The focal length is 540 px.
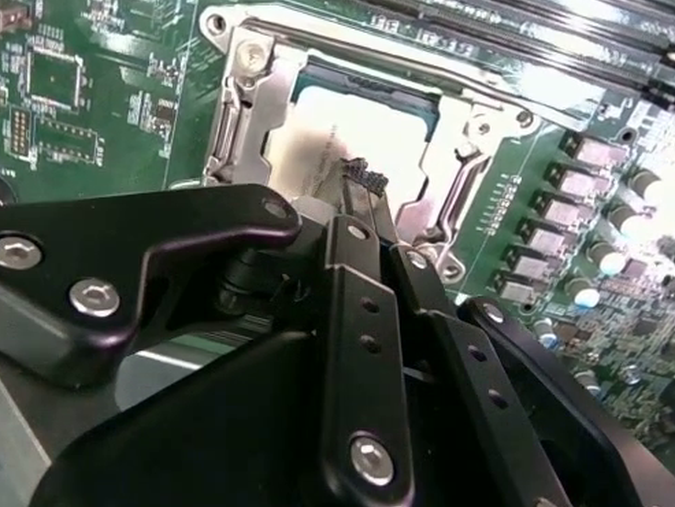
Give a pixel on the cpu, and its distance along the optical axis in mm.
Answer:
(334, 134), 158 mm

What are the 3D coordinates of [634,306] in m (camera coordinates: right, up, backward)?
(0.105, -0.018, -0.196)

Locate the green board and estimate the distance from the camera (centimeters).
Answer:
[69, 51], 15.4 centimeters

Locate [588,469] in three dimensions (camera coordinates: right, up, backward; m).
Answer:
(0.043, -0.037, -0.097)

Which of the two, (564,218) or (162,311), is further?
(564,218)

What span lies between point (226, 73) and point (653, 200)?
13.3 centimetres

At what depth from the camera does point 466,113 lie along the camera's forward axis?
0.16 meters

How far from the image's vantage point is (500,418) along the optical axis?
8.4 centimetres

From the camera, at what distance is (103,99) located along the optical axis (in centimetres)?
16.1

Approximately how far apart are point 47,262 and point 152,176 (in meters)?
0.10

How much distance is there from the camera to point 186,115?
0.16 metres

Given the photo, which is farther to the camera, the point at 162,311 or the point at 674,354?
the point at 674,354

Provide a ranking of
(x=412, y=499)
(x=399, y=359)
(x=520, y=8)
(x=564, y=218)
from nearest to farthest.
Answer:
(x=412, y=499) → (x=399, y=359) → (x=520, y=8) → (x=564, y=218)

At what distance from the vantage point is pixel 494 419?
8.3 centimetres

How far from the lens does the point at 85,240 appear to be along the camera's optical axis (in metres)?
0.08

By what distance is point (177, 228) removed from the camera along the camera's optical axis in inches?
3.69

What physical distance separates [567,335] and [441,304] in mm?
106

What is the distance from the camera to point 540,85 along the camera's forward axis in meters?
0.16

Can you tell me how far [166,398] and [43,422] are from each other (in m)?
0.01
